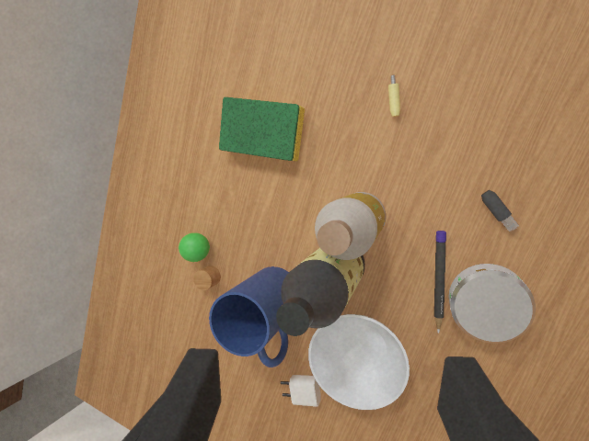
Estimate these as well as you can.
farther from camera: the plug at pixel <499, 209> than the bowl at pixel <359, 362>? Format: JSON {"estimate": false}
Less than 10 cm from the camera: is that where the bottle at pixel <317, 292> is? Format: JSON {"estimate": false}
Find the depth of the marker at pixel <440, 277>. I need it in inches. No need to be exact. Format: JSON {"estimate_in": 16}
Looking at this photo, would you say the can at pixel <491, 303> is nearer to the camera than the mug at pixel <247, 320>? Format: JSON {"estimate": true}
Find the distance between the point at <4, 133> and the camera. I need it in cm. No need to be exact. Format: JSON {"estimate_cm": 52}
